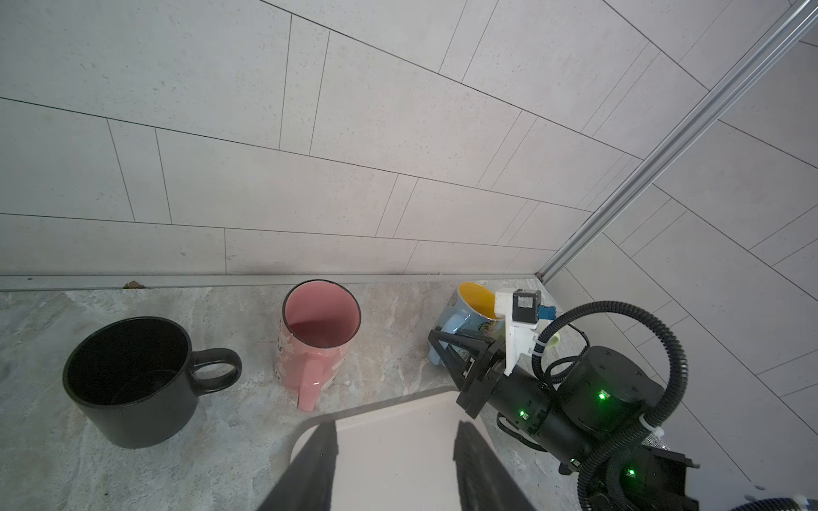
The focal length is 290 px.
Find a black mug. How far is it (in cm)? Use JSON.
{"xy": [132, 382], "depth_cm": 29.5}
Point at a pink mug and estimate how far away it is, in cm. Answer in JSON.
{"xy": [319, 309], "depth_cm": 35.7}
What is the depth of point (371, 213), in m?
0.481
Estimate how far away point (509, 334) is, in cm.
31.5
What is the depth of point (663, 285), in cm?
60.3
